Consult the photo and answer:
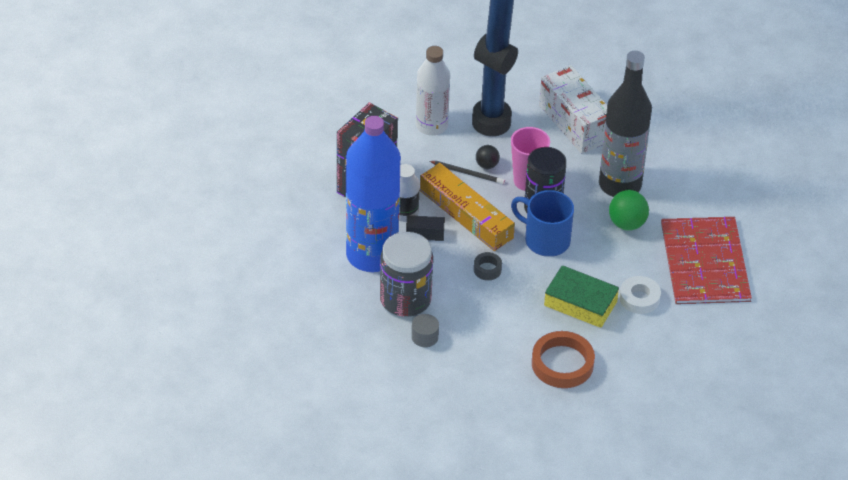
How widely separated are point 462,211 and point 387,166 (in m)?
0.264

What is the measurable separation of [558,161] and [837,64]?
663mm

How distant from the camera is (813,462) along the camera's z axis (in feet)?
13.142

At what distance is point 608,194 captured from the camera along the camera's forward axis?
14.386ft

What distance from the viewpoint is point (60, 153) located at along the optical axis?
14.496 ft

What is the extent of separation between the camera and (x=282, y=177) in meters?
4.394

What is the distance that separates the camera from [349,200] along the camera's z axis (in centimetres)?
415.4

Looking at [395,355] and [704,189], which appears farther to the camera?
[704,189]

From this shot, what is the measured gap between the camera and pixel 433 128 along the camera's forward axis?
4.459m

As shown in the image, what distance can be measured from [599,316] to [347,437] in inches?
18.62

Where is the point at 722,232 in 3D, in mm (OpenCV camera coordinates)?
(509, -13, 4322)

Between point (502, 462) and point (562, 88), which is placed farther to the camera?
point (562, 88)

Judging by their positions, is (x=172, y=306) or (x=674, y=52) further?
(x=674, y=52)

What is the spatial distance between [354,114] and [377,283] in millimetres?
401

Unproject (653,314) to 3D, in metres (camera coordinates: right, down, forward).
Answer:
(0.380, 0.124, 4.205)

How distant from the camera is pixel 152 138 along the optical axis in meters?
4.449

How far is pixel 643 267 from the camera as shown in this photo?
14.026 ft

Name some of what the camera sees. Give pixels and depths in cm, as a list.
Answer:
- block (426, 226): 428.5 cm
- sponge (581, 296): 417.8 cm
